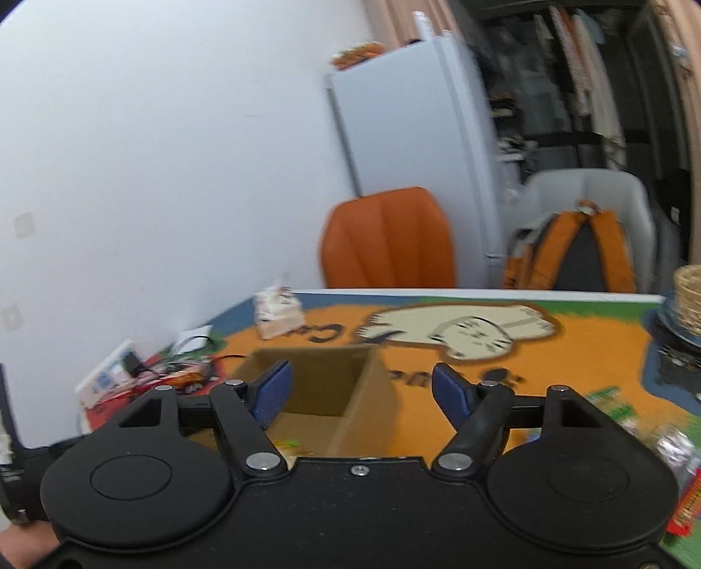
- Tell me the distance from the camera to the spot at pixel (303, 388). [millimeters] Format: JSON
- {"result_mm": 353}
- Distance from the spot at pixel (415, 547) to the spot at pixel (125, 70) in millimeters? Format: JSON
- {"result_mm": 1012}
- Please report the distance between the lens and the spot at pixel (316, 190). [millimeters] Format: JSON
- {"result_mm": 1136}
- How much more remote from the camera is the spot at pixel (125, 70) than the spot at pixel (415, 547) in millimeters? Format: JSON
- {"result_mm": 506}
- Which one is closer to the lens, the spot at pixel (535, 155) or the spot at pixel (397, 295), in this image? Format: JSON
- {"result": "spot at pixel (397, 295)"}
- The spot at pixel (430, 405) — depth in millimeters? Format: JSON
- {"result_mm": 347}
